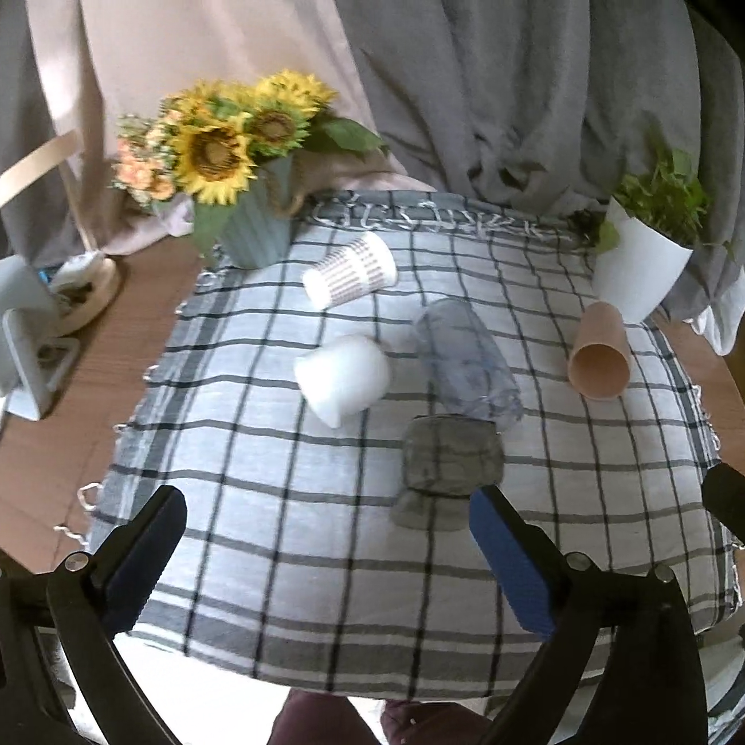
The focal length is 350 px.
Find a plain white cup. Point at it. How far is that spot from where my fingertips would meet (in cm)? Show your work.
Where the fingertips would meet: at (326, 481), depth ≈ 13.1 cm
Plain white cup: at (342, 376), depth ≈ 27.8 cm
Forward = object depth - fingertip depth = 27.8 - 13.1 = 14.7 cm
Right of the fingertips ≈ 1.3 cm
Down from the fingertips ≈ -4.5 cm
Total distance = √(forward² + right² + down²) = √(14.7² + 1.3² + (-4.5)²) = 15.4 cm
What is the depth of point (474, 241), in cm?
47.8
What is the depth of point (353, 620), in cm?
22.0
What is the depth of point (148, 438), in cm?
32.6
